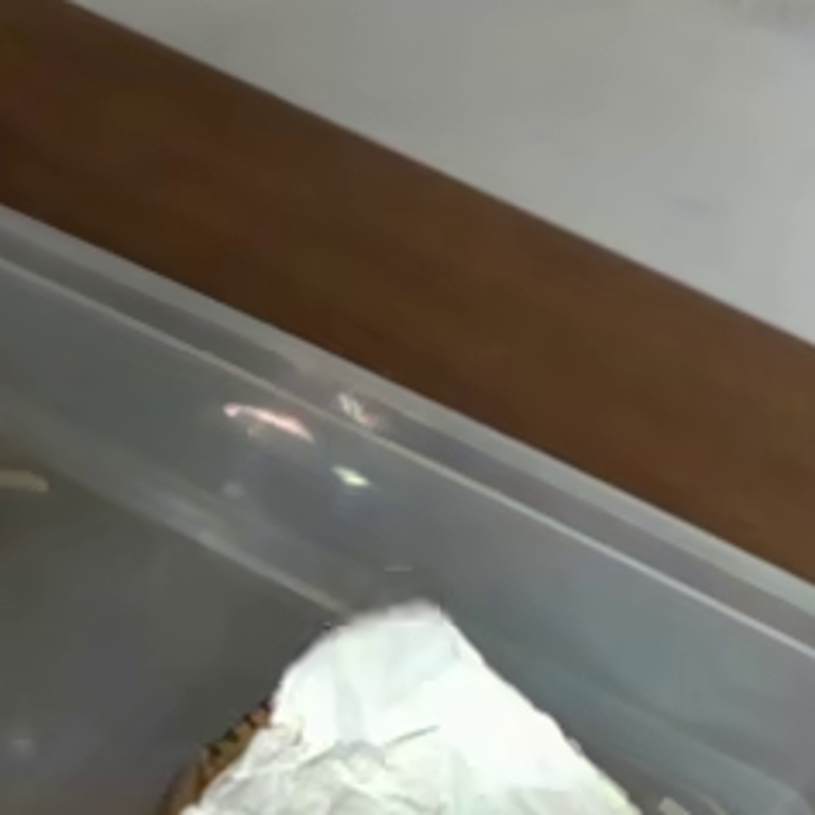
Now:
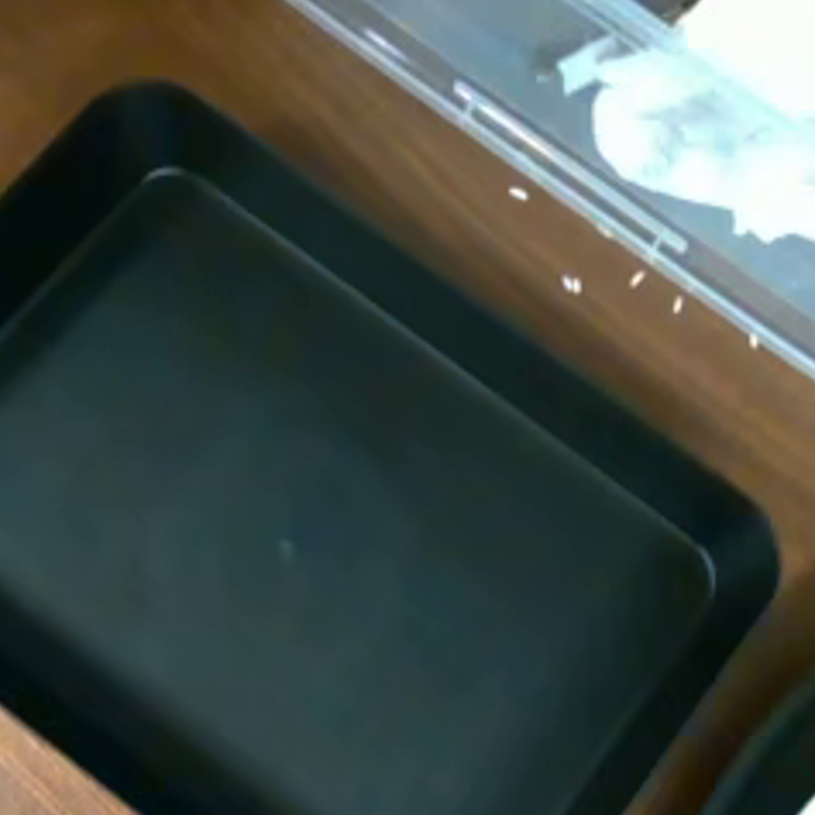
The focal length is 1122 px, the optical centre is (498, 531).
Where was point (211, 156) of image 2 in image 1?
out of view
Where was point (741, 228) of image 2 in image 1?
out of view
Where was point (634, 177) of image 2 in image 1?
out of view
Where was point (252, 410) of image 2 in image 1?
out of view
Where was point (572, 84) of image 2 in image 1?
out of view
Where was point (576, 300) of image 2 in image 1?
out of view
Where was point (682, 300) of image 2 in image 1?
out of view
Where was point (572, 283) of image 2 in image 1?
out of view
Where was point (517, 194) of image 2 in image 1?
out of view
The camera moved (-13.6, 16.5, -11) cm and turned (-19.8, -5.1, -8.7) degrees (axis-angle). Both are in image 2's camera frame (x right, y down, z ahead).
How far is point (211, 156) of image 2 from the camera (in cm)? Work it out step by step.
Same point in image 1: out of view, so can't triangulate
Estimated depth ~ 39.2 cm
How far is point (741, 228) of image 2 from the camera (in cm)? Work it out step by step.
Same point in image 1: out of view, so can't triangulate
Estimated depth ~ 39.0 cm
